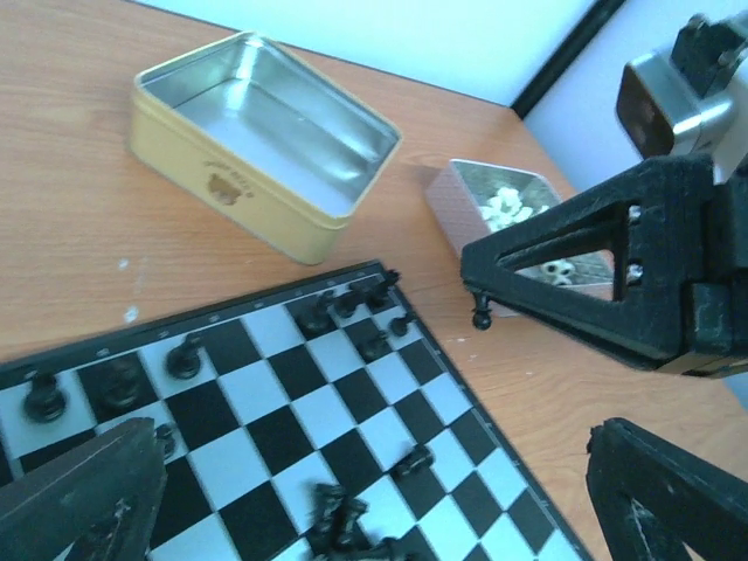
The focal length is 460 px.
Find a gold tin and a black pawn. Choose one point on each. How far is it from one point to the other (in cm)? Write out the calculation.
Gold tin: pixel (237, 119), depth: about 43.4 cm
Black pawn: pixel (44, 402), depth: about 20.1 cm
Difference in the image plane: about 20.9 cm
Depth difference = 43.4 - 20.1 = 23.3 cm
Straight-line distance = sqrt(difference in the image plane^2 + depth difference^2) = sqrt(20.9^2 + 23.3^2) = 31.3 cm
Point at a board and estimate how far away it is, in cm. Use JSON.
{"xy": [284, 411], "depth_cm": 26.6}
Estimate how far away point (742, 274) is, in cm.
12.3
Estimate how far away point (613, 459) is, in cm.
8.6
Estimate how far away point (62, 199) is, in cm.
29.9
